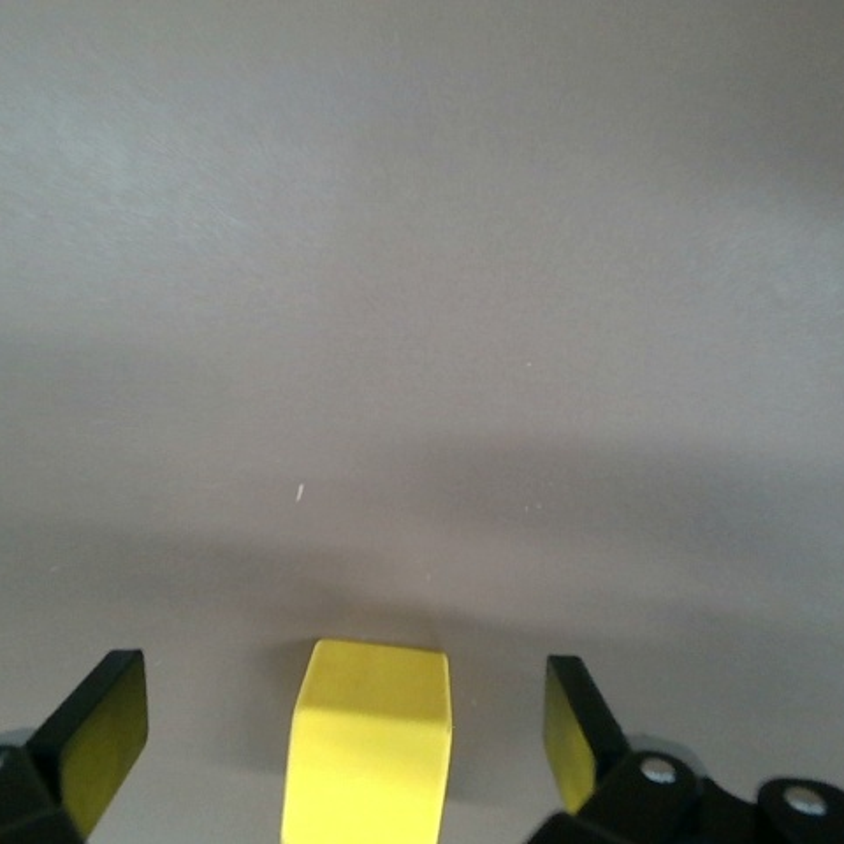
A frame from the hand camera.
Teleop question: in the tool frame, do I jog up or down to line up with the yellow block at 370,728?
down

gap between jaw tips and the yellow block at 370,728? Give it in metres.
0.053 metres

